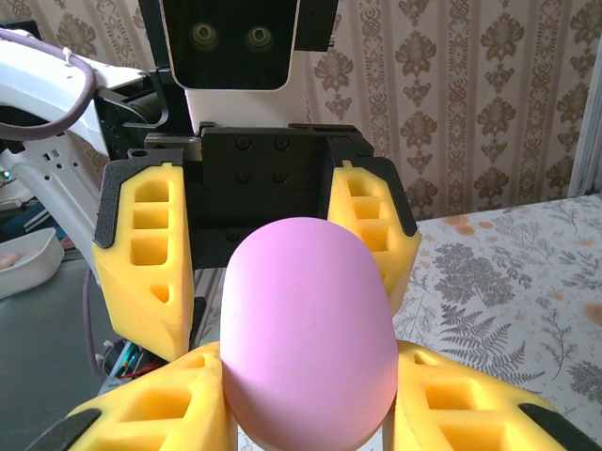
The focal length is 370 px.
> For this photo, is the spot at (159,313) or the spot at (494,381) closer to the camera? Reply in plain English.
Looks like the spot at (494,381).
> farther from camera: the spot at (118,299) than the spot at (344,354)? Write 1 for yes and 0 for no.
1
> Is the spot at (58,331) set back farther from the camera than the spot at (372,276)? Write 1 for yes and 0 for no.
1
> Tell me the distance from the viewpoint to the spot at (81,284). Reply in plain English.
74.0 cm from the camera.
> How far is it from the spot at (344,354) over to the spot at (118,299)? Reply in plain English.
Straight line: 6.8 cm.
